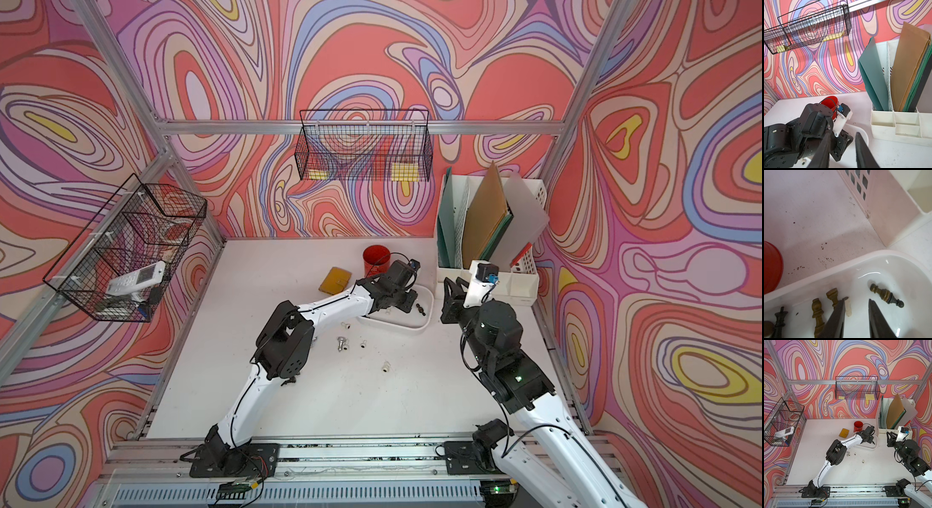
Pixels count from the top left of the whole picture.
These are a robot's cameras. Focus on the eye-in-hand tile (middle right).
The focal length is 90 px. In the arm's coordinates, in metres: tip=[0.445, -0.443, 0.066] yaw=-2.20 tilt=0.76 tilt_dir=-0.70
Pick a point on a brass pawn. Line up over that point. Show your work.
Brass pawn: at (885, 296)
Spot straight below the gripper: (853, 298)
Error right in the image ≈ 0.044 m
Error up in the image ≈ 0.005 m
Image right, in the arm's axes = (cos(yaw), sin(yaw)) = (cos(-2.20), sin(-2.20)) = (-0.589, -0.808)
Image up, in the arm's axes = (-sin(yaw), cos(yaw)) = (0.808, -0.589)
Move = error right * image right + error up * image up = 0.044 * (-0.589, -0.808) + 0.005 * (0.808, -0.589) = (-0.022, -0.038) m
Target = tip + move = (0.445, -0.443) + (-0.022, -0.038) = (0.423, -0.481) m
Length of the move = sqrt((-0.022)^2 + (-0.038)^2) = 0.044 m
Already lined up (within 0.02 m)? 0.044 >= 0.02, so no
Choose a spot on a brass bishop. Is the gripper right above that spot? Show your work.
Brass bishop: at (817, 312)
Spot straight below the gripper: (853, 298)
Error right in the image ≈ -0.049 m
Error up in the image ≈ -0.015 m
Image right, in the arm's axes = (cos(yaw), sin(yaw)) = (cos(-2.20), sin(-2.20)) = (-0.589, -0.808)
Image up, in the arm's axes = (-sin(yaw), cos(yaw)) = (0.808, -0.589)
Move = error right * image right + error up * image up = -0.049 * (-0.589, -0.808) + (-0.015) * (0.808, -0.589) = (0.017, 0.048) m
Target = tip + move = (0.445, -0.443) + (0.017, 0.048) = (0.462, -0.395) m
Length of the move = sqrt(0.017^2 + 0.048^2) = 0.051 m
Lined up (within 0.02 m)? 0.051 >= 0.02, so no
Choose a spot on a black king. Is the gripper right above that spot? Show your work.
Black king: at (779, 318)
Spot straight below the gripper: (853, 298)
Error right in the image ≈ -0.095 m
Error up in the image ≈ -0.020 m
Image right, in the arm's axes = (cos(yaw), sin(yaw)) = (cos(-2.20), sin(-2.20)) = (-0.589, -0.808)
Image up, in the arm's axes = (-sin(yaw), cos(yaw)) = (0.808, -0.589)
Move = error right * image right + error up * image up = -0.095 * (-0.589, -0.808) + (-0.020) * (0.808, -0.589) = (0.040, 0.089) m
Target = tip + move = (0.445, -0.443) + (0.040, 0.089) = (0.485, -0.354) m
Length of the move = sqrt(0.040^2 + 0.089^2) = 0.098 m
Lined up (within 0.02 m)? 0.098 >= 0.02, so no
